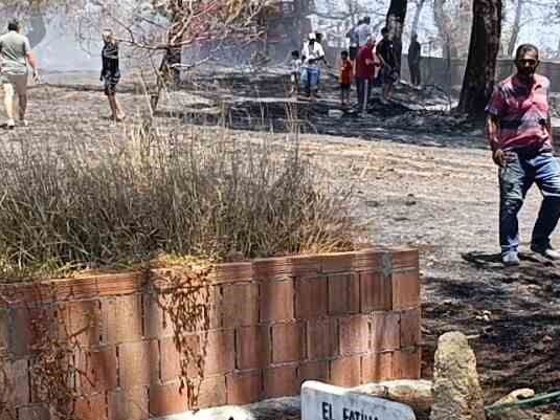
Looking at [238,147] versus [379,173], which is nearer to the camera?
[238,147]

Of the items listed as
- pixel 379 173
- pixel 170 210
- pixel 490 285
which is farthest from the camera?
pixel 379 173

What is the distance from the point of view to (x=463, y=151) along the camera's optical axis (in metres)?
17.5

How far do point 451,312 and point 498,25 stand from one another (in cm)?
1520

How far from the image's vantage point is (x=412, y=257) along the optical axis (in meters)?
6.18

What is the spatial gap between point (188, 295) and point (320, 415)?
2219mm

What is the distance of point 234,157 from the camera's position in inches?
244

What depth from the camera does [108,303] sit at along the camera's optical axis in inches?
208

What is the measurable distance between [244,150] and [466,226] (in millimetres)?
4256

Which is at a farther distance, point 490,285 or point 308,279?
point 490,285

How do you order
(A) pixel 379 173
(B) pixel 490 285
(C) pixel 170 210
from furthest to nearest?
(A) pixel 379 173
(B) pixel 490 285
(C) pixel 170 210

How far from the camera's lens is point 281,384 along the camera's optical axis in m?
5.78

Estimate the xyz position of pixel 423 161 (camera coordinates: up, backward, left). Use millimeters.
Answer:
(565, -15452, -1685)

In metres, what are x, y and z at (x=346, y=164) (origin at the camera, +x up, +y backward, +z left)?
(0.47, -13.87, -0.71)

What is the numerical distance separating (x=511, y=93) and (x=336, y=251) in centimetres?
348

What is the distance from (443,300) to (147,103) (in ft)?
8.58

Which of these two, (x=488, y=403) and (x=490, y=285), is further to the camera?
(x=490, y=285)

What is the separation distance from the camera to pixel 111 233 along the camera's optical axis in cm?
569

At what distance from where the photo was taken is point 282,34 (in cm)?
4799

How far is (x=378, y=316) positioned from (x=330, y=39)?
53.8 m

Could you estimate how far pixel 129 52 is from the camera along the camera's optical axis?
1995 cm

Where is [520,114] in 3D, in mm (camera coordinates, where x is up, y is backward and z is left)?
(662, -9116, -1673)

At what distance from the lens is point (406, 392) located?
6.05 meters
